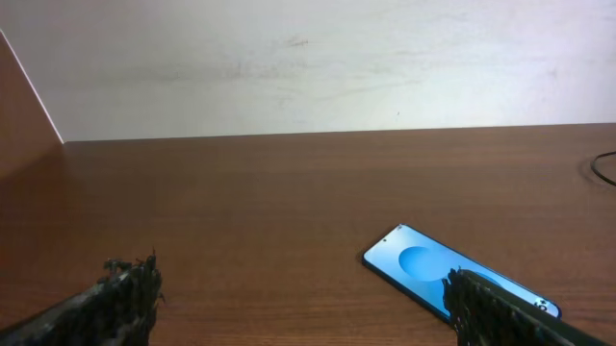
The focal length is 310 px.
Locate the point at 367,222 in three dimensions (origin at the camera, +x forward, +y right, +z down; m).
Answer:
(0.385, 0.072, 0.060)

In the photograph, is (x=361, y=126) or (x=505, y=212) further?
(x=361, y=126)

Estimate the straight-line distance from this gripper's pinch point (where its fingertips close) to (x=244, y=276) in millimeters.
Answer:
245

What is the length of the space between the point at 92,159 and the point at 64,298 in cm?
35.7

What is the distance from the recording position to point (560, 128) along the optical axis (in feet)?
1.921

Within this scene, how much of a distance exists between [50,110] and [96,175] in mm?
235

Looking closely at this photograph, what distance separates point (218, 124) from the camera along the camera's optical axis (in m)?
0.631

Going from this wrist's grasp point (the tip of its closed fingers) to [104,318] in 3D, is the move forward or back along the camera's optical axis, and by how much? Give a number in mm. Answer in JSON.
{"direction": "back", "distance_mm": 23}

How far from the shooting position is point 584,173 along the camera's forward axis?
450 millimetres

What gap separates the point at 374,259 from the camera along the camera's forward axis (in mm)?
322

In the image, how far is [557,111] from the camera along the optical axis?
587mm

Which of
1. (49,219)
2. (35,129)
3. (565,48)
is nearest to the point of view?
(49,219)

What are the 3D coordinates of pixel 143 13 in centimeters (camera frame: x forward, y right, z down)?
(53.3, -28.4, -27.5)

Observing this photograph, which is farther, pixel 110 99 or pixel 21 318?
pixel 110 99

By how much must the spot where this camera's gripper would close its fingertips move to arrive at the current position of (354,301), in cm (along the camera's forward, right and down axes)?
(19.3, 4.3, 8.5)

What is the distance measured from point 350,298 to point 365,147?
1.063 ft

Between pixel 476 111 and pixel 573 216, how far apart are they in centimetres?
28.1

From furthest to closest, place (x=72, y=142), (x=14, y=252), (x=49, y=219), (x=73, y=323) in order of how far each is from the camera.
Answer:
(x=72, y=142), (x=49, y=219), (x=14, y=252), (x=73, y=323)

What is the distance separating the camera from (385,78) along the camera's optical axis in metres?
0.572

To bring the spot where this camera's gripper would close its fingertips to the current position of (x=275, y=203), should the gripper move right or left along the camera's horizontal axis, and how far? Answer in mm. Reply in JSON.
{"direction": "left", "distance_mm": 45}

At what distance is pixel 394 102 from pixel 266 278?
421 mm

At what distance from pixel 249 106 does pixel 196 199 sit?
23.8 cm

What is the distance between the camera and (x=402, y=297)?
28.8 centimetres

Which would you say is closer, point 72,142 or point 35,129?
point 35,129

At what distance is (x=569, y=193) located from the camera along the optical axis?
41.0 centimetres

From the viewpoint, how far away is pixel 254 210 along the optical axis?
419 millimetres

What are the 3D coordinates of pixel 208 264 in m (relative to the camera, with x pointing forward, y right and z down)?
(0.337, -0.109, 0.099)
